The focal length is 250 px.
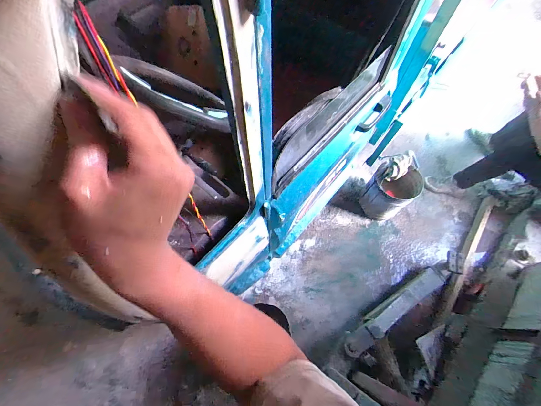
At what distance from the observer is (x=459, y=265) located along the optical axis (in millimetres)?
1440

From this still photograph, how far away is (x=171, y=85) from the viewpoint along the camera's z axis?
0.81 metres

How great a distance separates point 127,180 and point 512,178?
2140 millimetres

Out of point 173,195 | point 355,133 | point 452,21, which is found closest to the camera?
point 173,195

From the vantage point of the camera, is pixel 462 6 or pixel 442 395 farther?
pixel 462 6

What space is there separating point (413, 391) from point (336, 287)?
0.62m

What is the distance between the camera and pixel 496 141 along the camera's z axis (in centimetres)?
164.9

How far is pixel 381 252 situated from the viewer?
1.67 meters

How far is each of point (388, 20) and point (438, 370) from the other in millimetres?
1505

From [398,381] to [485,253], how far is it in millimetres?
925

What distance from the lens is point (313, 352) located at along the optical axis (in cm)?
138.7

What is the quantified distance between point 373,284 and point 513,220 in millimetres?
908

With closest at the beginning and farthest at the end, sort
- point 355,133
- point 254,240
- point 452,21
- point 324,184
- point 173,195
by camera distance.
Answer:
point 173,195, point 254,240, point 355,133, point 324,184, point 452,21

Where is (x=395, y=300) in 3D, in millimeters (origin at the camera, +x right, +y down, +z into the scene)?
(705, 551, 1440)

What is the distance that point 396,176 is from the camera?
1.37m

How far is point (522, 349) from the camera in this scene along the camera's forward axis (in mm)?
1103

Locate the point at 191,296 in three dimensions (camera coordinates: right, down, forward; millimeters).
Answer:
(-72, 85, 231)

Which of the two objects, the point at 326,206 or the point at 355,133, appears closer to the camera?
the point at 355,133

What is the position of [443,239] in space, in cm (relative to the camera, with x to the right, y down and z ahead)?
(109.7, 23.3, 162.0)

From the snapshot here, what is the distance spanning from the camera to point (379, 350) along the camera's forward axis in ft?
4.21

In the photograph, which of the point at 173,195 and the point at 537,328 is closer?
the point at 173,195

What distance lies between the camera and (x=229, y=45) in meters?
0.26

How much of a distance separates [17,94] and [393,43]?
82.7 cm
